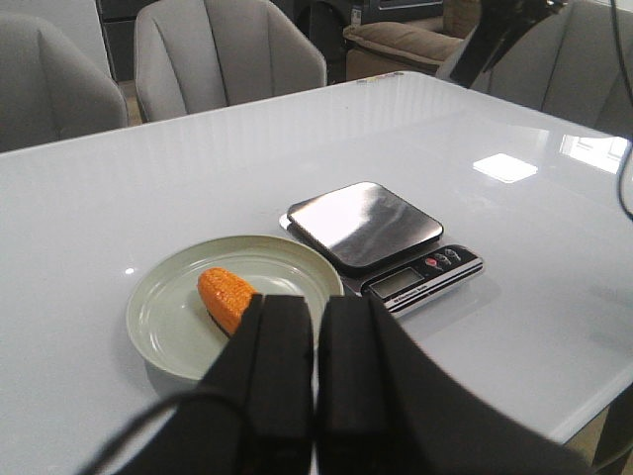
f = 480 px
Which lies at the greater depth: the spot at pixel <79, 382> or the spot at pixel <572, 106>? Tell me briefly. It's the spot at pixel <572, 106>.
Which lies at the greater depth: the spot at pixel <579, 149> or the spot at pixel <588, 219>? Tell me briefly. It's the spot at pixel <579, 149>.
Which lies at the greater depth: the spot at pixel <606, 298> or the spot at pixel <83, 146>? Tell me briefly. It's the spot at pixel <83, 146>.
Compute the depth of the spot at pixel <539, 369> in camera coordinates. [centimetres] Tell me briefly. Around 41.9 centimetres.
